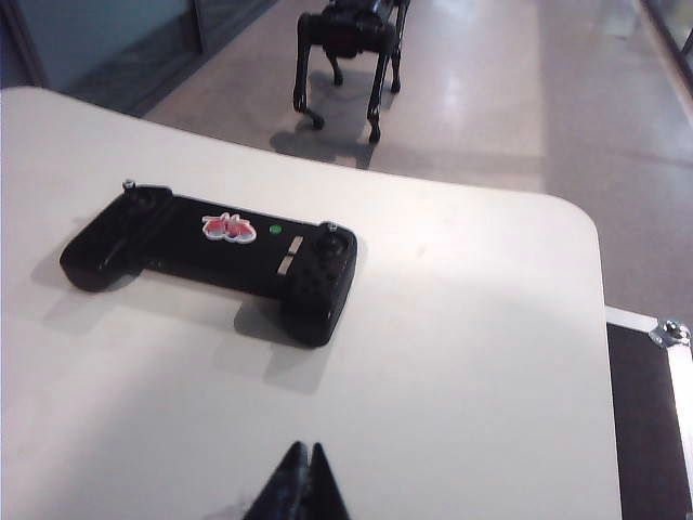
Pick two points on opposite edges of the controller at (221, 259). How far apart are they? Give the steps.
Actual size: about 20.9 cm
Endpoints: (87, 226), (347, 291)
Size in pixels = sqrt((347 - 87)^2 + (291 - 226)^2) = 268 px
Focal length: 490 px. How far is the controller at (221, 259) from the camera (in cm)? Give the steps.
Depth = focal length * actual size / size in pixels = 490 * 20.9 / 268 = 38.2 cm
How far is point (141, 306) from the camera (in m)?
0.384
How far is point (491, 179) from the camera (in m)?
1.775
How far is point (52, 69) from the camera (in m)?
1.512
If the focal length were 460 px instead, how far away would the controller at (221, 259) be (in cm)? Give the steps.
Depth = focal length * actual size / size in pixels = 460 * 20.9 / 268 = 35.9 cm
